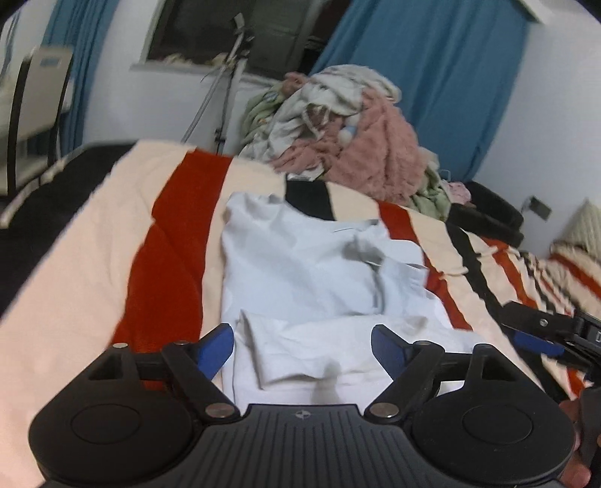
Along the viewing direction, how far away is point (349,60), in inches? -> Looks like 48.7 in.
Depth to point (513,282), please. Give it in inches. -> Maybe 22.8 in.
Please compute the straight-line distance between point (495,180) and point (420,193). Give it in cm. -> Around 92.7 cm, point to point.
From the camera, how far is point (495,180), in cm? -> Roughly 163.8 cm from the viewpoint.
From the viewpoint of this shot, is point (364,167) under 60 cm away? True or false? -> false
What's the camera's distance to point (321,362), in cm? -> It's roughly 21.8 cm from the lens.
